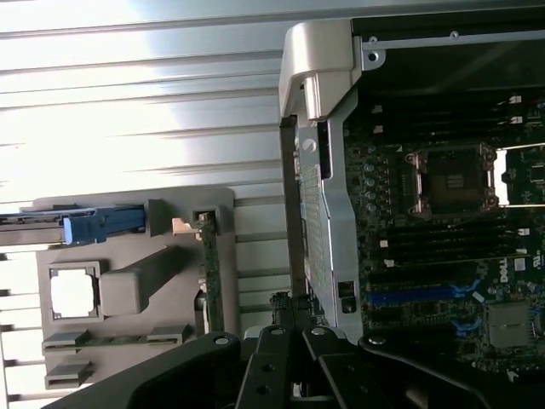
Estimate, in the real 3D scene, the distance from the spot at pixel (409, 292) to the spot at pixel (134, 62). (Unit: mm) 387 mm.
How far does the camera sit from the spot at pixel (89, 302), in mm? 351 mm.
Please report the distance between the lens and the spot at pixel (93, 302). (Unit: mm) 351 mm.
Range to the spot at pixel (409, 292), in mm? 356 mm.
So how much further back is the spot at pixel (427, 197) than the spot at pixel (325, 347), then, in mm? 250 mm.
Let me know the depth of the spot at pixel (56, 343). (Unit: mm) 342 mm.
